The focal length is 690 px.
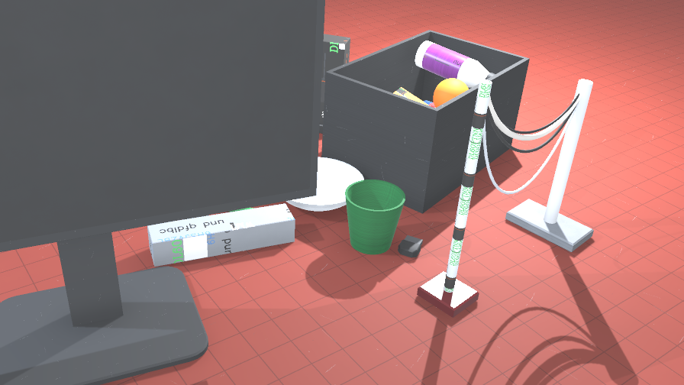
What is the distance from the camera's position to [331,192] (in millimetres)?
1066

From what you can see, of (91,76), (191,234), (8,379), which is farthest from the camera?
(191,234)

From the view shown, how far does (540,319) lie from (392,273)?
0.195 meters

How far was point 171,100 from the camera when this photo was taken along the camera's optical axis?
0.676 m

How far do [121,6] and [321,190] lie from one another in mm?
513

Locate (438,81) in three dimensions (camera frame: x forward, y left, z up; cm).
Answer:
(127.9, -18.0, 20.7)

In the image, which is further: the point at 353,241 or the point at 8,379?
the point at 353,241

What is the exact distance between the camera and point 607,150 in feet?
4.134

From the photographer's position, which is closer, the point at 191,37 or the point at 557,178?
the point at 191,37

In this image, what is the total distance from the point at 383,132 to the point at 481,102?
0.312m

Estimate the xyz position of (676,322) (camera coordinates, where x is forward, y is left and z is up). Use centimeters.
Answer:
(85.7, -41.9, -16.3)

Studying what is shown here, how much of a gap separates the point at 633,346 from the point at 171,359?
1.763ft

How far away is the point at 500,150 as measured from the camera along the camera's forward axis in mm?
1207

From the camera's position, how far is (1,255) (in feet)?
2.927

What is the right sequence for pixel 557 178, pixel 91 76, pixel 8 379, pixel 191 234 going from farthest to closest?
1. pixel 557 178
2. pixel 191 234
3. pixel 8 379
4. pixel 91 76

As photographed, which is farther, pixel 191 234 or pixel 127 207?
pixel 191 234

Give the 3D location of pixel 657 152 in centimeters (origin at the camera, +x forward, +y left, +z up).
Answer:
(126.4, -58.2, 7.4)

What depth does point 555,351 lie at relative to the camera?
80.0 centimetres

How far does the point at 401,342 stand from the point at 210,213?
0.872ft

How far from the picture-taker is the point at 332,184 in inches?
42.73

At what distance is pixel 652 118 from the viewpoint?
1395 millimetres

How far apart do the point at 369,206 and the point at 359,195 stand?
2.5cm

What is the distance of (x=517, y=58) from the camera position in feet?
3.816
